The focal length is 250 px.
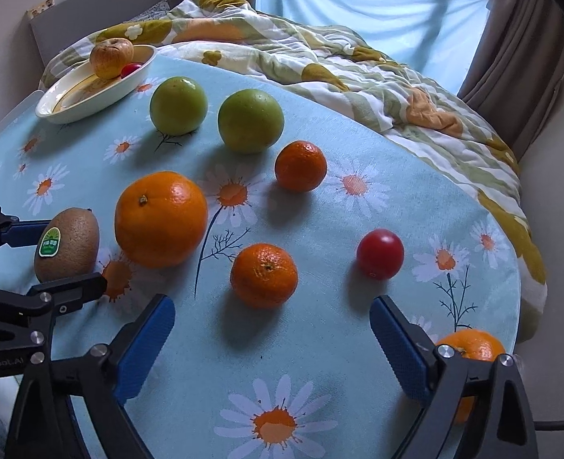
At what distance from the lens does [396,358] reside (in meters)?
0.081

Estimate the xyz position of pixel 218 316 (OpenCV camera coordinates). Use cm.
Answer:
(-3.6, 5.0, 13.5)

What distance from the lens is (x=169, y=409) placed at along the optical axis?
102 mm

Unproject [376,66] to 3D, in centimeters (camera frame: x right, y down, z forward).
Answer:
(37.0, -62.3, 75.9)

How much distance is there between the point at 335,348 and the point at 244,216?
0.340 ft

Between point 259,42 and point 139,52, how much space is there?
2.031 feet

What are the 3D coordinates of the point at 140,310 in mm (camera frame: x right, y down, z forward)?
(-86, 50, 129)

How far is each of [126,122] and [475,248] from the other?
14.75 inches

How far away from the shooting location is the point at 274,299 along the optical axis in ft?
0.399

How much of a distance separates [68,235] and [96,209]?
53mm

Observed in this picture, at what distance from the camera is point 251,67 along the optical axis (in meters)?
0.617

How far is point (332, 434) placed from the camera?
105 millimetres

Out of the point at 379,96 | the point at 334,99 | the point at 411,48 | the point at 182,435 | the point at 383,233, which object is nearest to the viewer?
the point at 182,435

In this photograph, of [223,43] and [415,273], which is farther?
[223,43]

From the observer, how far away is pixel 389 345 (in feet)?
0.291

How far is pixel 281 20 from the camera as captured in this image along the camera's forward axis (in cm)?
69.8

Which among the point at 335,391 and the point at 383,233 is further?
the point at 383,233

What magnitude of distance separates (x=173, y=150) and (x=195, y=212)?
0.104 meters

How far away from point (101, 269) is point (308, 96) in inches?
18.11

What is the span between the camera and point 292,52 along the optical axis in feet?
2.191

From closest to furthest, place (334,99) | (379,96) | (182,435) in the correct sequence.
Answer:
(182,435) → (334,99) → (379,96)

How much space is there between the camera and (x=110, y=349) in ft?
0.198

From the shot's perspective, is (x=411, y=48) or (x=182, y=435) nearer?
(x=182, y=435)
